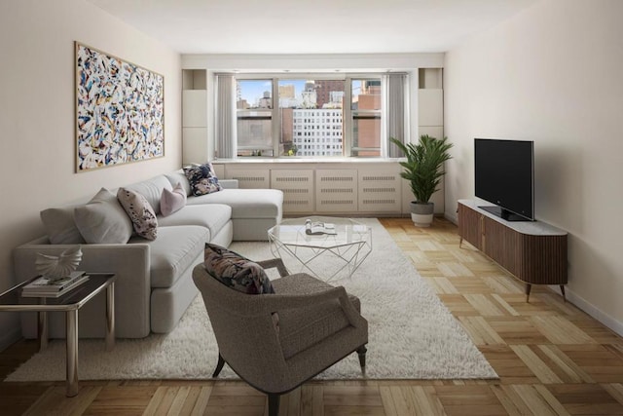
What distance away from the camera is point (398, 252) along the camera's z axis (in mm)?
5129

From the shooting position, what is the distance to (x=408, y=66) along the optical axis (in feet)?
23.3

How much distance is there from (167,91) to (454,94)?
3939 mm

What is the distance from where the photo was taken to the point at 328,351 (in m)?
2.22

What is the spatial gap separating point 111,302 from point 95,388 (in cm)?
51

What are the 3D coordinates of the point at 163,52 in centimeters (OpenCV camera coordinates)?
(-193, -202, 621)

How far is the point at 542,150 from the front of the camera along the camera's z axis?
407cm

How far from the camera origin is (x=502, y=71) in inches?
194

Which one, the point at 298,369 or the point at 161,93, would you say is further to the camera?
the point at 161,93

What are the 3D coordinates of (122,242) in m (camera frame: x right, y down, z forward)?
(-1.30, 0.23, 3.27)

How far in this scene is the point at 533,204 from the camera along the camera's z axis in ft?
12.7

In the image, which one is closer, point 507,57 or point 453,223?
point 507,57

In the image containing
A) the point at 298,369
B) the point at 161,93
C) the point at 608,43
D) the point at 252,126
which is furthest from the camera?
the point at 252,126

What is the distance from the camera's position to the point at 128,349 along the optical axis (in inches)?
111

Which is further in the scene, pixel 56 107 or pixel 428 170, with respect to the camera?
pixel 428 170

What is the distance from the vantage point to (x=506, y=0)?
4176mm

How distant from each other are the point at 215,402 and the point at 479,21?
4571mm

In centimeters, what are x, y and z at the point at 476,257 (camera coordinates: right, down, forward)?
(170, 51, 494)

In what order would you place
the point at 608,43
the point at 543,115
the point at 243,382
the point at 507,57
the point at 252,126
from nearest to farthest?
the point at 243,382 → the point at 608,43 → the point at 543,115 → the point at 507,57 → the point at 252,126

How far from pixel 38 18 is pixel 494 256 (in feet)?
13.2

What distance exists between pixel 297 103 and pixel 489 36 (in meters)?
3.37

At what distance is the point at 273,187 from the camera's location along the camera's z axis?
7.27 metres

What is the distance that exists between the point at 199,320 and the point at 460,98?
472cm
